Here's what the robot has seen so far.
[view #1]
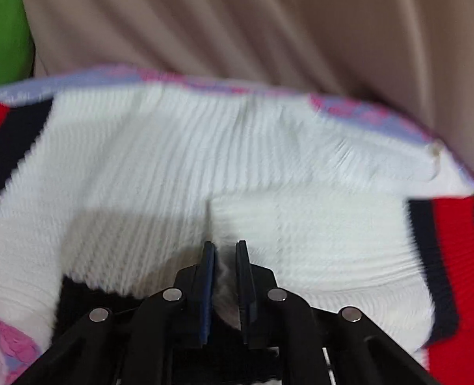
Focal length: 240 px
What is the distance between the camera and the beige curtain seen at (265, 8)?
That's 19.8 cm.
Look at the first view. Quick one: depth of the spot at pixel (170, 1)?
Estimated at 19.4 cm.
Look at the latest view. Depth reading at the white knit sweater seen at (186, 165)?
Close to 12.8 cm.
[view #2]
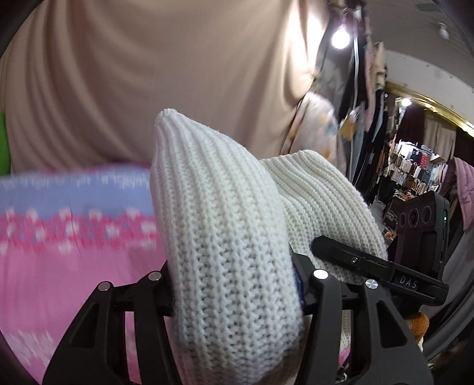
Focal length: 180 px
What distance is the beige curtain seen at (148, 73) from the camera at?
Estimated at 38.7 cm.
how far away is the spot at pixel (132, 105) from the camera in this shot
About 42.1 cm from the camera.
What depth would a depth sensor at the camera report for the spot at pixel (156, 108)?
Somewhere near 46.6 cm.
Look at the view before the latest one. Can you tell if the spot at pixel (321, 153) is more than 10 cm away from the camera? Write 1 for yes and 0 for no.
1
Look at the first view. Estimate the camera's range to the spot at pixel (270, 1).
Roughly 19.0 cm from the viewpoint.
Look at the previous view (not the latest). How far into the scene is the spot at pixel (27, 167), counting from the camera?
That's 10.8 cm.
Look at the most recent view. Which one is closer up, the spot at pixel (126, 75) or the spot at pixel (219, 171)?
I'd say the spot at pixel (219, 171).
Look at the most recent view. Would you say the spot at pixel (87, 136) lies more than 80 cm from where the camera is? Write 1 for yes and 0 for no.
0
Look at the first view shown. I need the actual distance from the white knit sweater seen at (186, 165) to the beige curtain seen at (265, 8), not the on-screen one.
Estimated: 19.6 cm.
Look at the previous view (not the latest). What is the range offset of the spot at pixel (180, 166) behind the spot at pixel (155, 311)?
The spot at pixel (180, 166) is 6.0 cm farther back.
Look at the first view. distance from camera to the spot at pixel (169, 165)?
The depth is 12.6 cm.
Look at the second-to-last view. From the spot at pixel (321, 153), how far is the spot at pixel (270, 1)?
About 17.1 cm apart.
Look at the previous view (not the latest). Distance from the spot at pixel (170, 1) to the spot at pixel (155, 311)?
The distance is about 27.6 cm.
